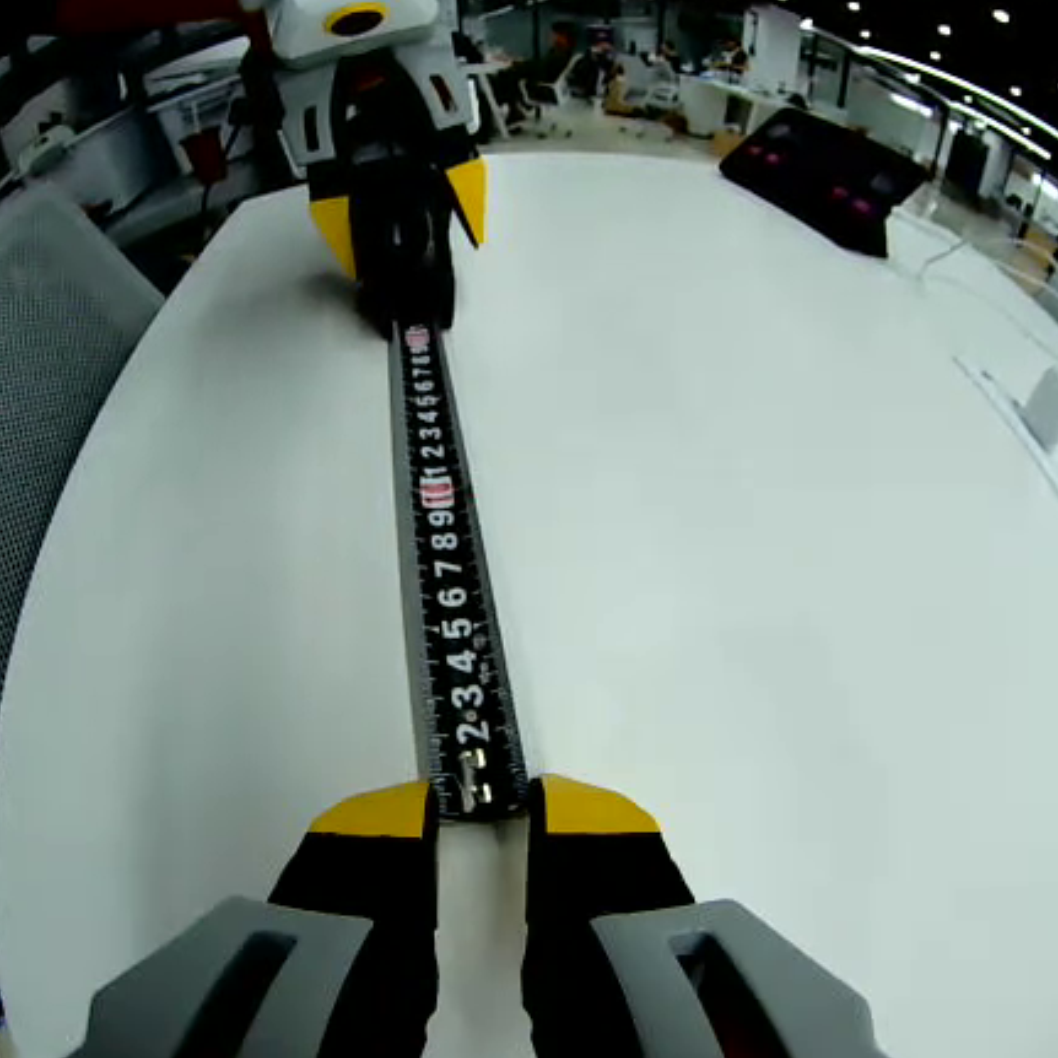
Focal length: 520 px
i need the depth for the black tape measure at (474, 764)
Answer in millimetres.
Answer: Maybe 120 mm.
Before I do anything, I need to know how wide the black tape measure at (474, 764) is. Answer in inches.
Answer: Probably around 0.9 in.
